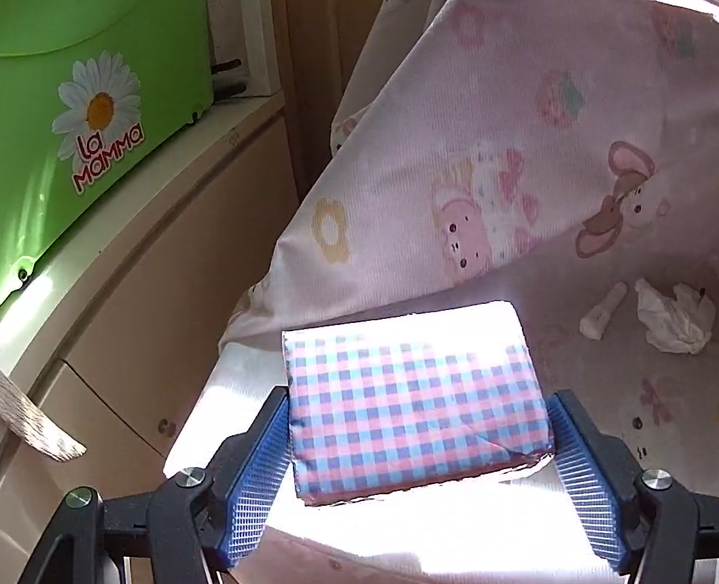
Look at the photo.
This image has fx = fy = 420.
**Question:** Which one's further back, the beige cabinet at (x=151, y=321) or the checked tissue packet at (x=413, y=409)?
**Answer:** The beige cabinet.

**Question:** In this image, which is closer: point (x=414, y=276) or point (x=385, y=510)?
**Answer:** Point (x=385, y=510).

**Question:** What depth does the camera see point (x=497, y=202) at?
**Answer:** Approximately 21.7 centimetres.

**Question:** Work out whether point (x=444, y=45) or point (x=293, y=342) is the more distant one.
**Answer:** Point (x=444, y=45).

**Question:** Do you think point (x=686, y=218) or point (x=650, y=503) is closer to the camera?
**Answer:** Point (x=650, y=503).

